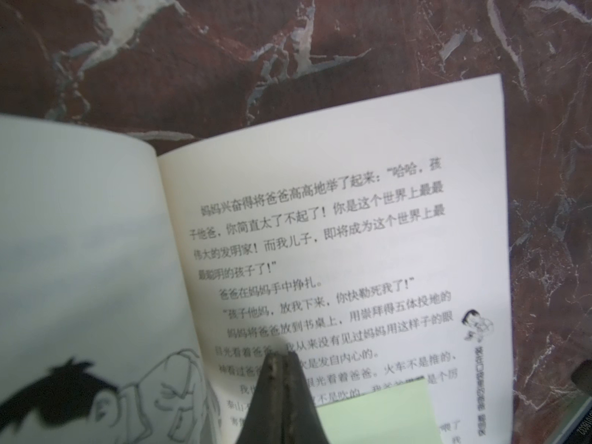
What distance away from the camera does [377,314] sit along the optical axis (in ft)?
0.313

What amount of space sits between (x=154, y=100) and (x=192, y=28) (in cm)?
3.8

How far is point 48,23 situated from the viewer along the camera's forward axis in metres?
0.091

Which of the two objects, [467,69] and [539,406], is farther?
[539,406]

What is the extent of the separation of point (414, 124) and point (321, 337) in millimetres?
78

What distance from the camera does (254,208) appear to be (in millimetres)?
88

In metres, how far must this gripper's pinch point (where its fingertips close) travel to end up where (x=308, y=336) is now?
0.014

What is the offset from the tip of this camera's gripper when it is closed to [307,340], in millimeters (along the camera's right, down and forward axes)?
(11, -8, 0)

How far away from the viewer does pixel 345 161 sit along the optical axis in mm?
86

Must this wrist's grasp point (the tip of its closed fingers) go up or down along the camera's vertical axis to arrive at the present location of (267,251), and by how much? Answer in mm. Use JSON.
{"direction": "up", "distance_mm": 40}

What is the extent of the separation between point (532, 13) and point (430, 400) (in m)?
0.307

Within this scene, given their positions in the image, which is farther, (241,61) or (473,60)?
(473,60)

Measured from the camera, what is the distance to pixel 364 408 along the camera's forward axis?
0.101 metres

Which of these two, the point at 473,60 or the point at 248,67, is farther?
the point at 473,60

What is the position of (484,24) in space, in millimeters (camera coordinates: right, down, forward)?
(146, -144, 203)

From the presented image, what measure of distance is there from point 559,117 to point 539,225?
10.0 centimetres

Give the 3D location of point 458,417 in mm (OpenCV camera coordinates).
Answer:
(66, 75, 107)

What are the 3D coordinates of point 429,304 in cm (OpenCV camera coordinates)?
(5.0, 2.9, 9.7)

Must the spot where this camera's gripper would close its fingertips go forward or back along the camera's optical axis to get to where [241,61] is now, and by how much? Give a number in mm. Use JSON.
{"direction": "forward", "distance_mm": 29}

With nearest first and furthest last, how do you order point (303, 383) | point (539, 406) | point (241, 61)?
point (303, 383) < point (241, 61) < point (539, 406)

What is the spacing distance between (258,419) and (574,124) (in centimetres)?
37.9

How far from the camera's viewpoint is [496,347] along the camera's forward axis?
0.341ft

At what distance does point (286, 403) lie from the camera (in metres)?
0.070

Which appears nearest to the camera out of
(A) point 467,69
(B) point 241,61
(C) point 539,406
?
(B) point 241,61

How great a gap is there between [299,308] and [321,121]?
0.207ft

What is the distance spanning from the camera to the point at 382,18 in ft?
0.526

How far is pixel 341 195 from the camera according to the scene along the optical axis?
0.287 feet
